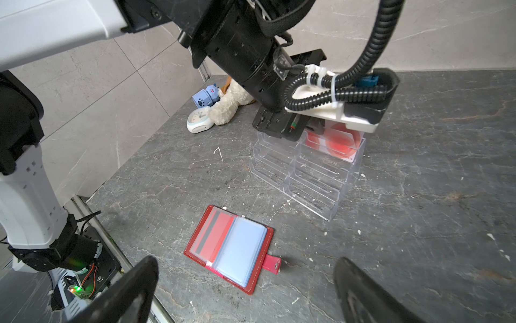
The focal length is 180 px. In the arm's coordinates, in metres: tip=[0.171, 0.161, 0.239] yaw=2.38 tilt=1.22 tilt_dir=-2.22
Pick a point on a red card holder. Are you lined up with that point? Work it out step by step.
Red card holder: at (248, 290)
Going straight down, the gripper lands at: (293, 310)
Gap right in the image ~ -0.067 m
Gap up in the image ~ 0.027 m
Image right, in the arm's axes = (cos(yaw), sin(yaw)) = (cos(2.38), sin(2.38)) = (-0.724, 0.690)
Image up, in the arm's axes = (-sin(yaw), cos(yaw)) = (-0.690, -0.724)
Move = gap right * image right + gap up * image up = -0.067 * (-0.724, 0.690) + 0.027 * (-0.690, -0.724) = (0.030, -0.066) m
Goal = tip + move = (0.171, 0.161) + (0.030, -0.066) = (0.201, 0.095) m
Distance to move = sqrt(0.030**2 + (-0.066)**2) = 0.072 m
Lined up (within 0.02 m)? 0.072 >= 0.02, so no
